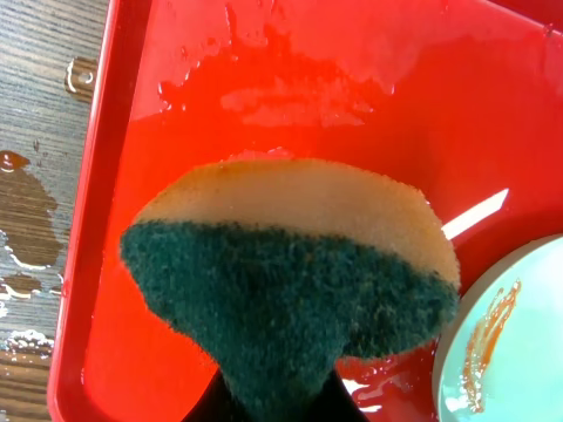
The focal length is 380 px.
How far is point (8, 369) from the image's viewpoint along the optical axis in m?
0.192

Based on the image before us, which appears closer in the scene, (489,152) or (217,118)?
(217,118)

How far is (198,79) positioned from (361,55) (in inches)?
3.22

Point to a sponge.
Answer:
[291,270]

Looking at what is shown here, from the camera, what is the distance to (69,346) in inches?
7.37

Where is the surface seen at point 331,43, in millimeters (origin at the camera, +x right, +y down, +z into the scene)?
(24, -82, 186)

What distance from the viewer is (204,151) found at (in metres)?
0.186

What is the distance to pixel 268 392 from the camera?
0.064 m

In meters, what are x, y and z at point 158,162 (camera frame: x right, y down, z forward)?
(-0.059, -0.023, 0.183)

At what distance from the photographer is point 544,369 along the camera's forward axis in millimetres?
266

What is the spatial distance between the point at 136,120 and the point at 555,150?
23.7 centimetres

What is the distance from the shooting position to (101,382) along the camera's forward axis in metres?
0.203

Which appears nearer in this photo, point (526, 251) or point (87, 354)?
point (87, 354)

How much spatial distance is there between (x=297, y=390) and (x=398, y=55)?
18.0 cm

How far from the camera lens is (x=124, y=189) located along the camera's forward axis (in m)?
0.183

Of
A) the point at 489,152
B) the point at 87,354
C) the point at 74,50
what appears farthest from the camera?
the point at 489,152

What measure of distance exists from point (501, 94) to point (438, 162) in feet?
0.169

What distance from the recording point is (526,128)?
21.9 centimetres
